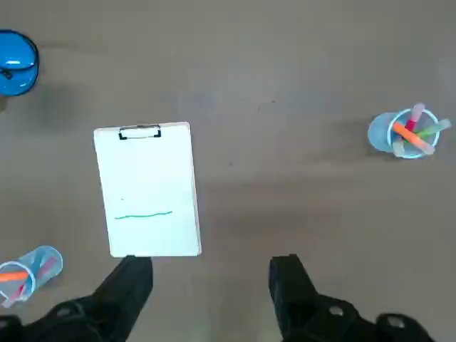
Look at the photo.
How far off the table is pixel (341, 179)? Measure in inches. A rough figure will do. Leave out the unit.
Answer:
0
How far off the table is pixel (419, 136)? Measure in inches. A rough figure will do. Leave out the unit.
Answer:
3
